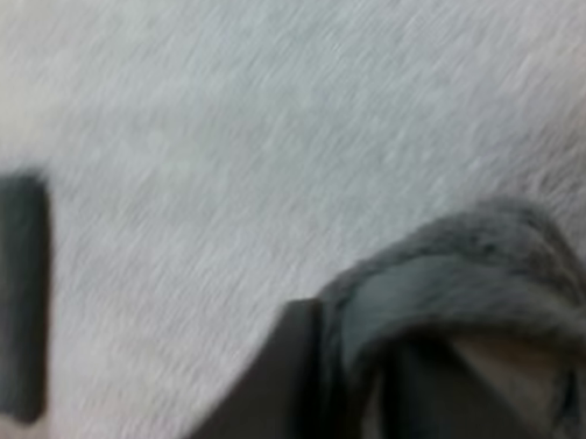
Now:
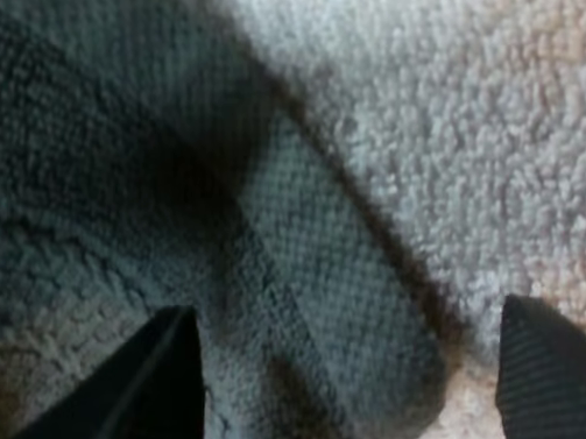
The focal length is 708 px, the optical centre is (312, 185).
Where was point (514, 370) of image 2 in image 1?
on the gripper
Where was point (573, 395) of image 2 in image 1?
on the gripper
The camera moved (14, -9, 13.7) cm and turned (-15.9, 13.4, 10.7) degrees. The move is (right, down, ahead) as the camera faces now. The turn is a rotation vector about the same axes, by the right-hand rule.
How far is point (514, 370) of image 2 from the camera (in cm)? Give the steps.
Match in image 1: it moves with the camera, so can't triangulate
Depth ≈ 10.2 cm
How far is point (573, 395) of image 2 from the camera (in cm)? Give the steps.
Match in image 1: it moves with the camera, so can't triangulate
Depth ≈ 7.9 cm
